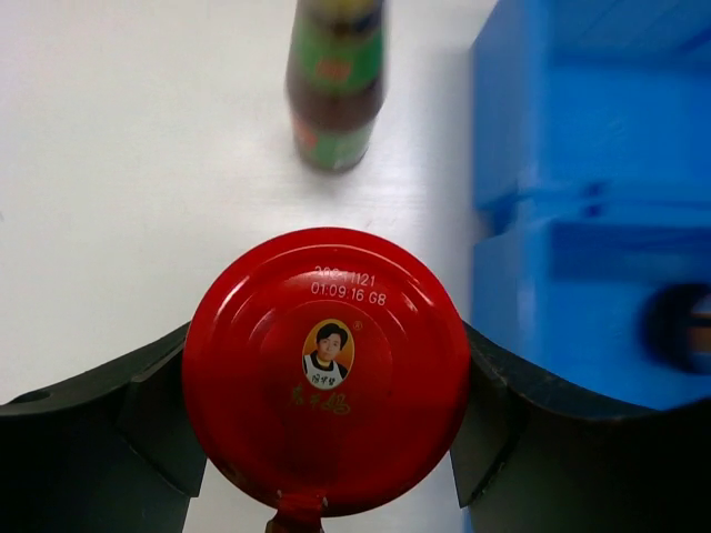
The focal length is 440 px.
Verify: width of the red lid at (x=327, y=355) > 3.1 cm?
Yes
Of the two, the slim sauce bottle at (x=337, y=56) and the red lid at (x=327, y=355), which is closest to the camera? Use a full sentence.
In the depth comparison of the slim sauce bottle at (x=337, y=56) and the red lid at (x=327, y=355), the closer one is the red lid.
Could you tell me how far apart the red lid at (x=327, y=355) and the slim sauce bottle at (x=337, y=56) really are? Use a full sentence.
The slim sauce bottle at (x=337, y=56) lies at a distance from the red lid at (x=327, y=355) of about 12.2 cm.
